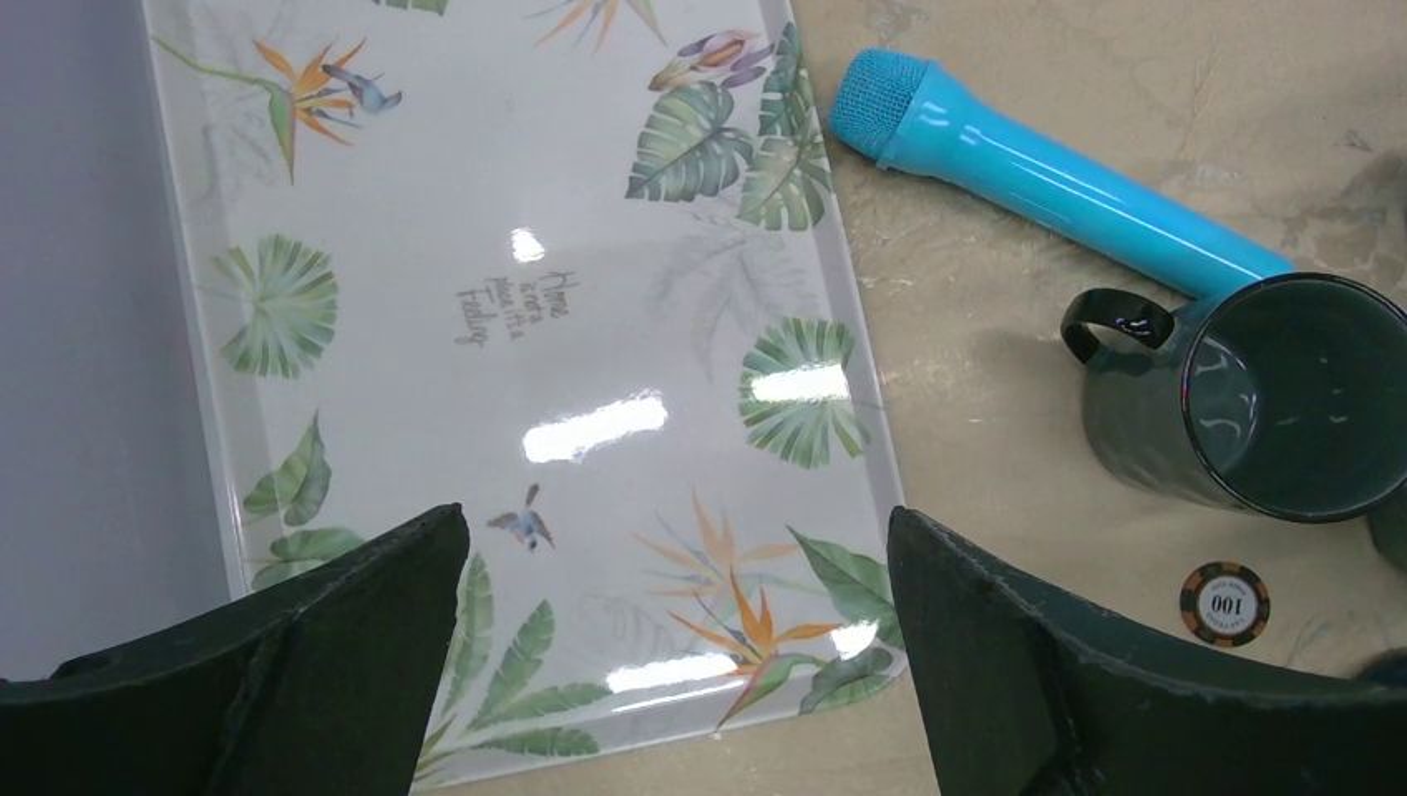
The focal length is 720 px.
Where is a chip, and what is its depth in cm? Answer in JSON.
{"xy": [1225, 602], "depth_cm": 33.1}
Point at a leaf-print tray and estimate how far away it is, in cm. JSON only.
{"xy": [498, 332], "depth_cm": 34.1}
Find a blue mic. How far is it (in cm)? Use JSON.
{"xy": [1046, 174], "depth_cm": 31.0}
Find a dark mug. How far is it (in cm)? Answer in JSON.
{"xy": [1261, 398], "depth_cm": 32.2}
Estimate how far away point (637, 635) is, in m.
0.337
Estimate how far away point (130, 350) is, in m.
0.354
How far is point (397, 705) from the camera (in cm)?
11.3
